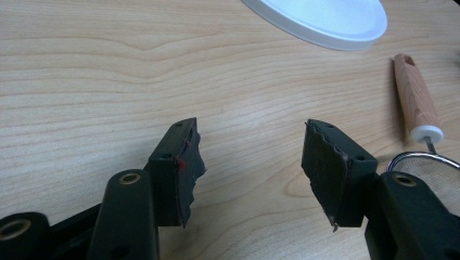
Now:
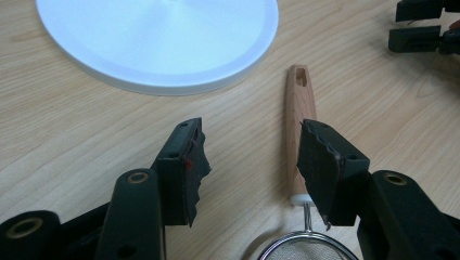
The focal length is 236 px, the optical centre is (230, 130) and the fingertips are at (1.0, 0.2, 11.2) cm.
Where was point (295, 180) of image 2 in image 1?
[417, 117]
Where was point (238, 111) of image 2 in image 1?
[356, 69]
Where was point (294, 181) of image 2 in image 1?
[417, 118]
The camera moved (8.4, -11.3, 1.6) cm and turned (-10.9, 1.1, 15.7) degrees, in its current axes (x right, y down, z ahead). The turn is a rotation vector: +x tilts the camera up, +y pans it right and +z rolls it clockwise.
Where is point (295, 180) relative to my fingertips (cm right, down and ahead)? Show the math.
Match in image 1: (417, 117)
Lens distortion: small
Without the rotation = (417, 117) rotated by (10.9, -1.1, -15.7) degrees = (402, 20)
Shift in y = 20 - 180 = -160 px
Pixels from centre = 20 - 130 = -110 px
Depth = (focal length * move down - pixels from centre * move ahead) / shift = (236 * (-11.3) - (-110) * 1.6) / (-160) = (-2666.8 - (-176)) / (-160) = -2490.8 / (-160) = 15.6 cm
Right of the camera = (x - centre x) * depth / focal length = (295 - 230) * 15.6 / 236 = 4.3 cm
Down from the camera = (y - centre y) * depth / focal length = (180 - 130) * 15.6 / 236 = 3.3 cm
Offset = (right, down, depth) - fingertips = (4.3, 3.3, 15.6) - (1.0, 0.2, 11.2) = (3.3, 3.1, 4.4) cm
Is that point where the fingertips would close? no
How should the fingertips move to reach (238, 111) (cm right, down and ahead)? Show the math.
Match in image 1: (356, 69)
Lens distortion: small
Without the rotation = (356, 69) rotated by (10.9, -1.1, -15.7) degrees = (332, -16)
Shift in y = -16 - 111 = -127 px
Pixels from centre = -16 - 130 = -146 px
Depth = (focal length * move down - pixels from centre * move ahead) / shift = (236 * (-11.3) - (-146) * 1.6) / (-127) = (-2666.8 - (-233.6)) / (-127) = -2433.2 / (-127) = 19.2 cm
Right of the camera = (x - centre x) * depth / focal length = (238 - 230) * 19.2 / 236 = 0.7 cm
Down from the camera = (y - centre y) * depth / focal length = (111 - 130) * 19.2 / 236 = -1.5 cm
Offset = (right, down, depth) - fingertips = (0.7, -1.5, 19.2) - (1.0, 0.2, 11.2) = (-0.3, -1.7, 8.0) cm
Is that point where the fingertips would close? no
